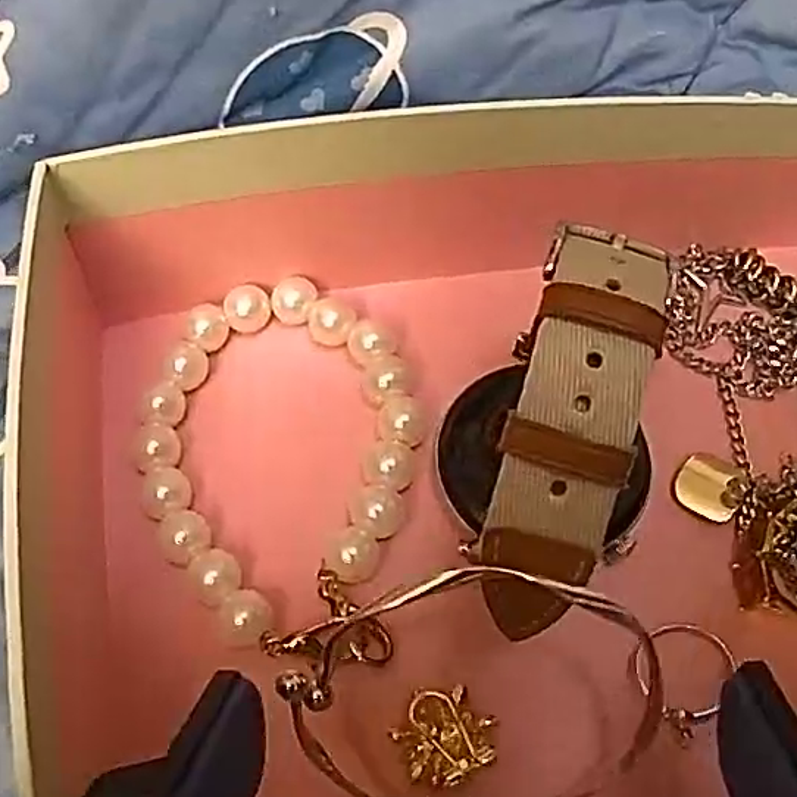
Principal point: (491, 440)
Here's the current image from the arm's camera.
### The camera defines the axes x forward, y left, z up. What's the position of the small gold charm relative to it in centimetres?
(14.4, 0.9, -4.8)

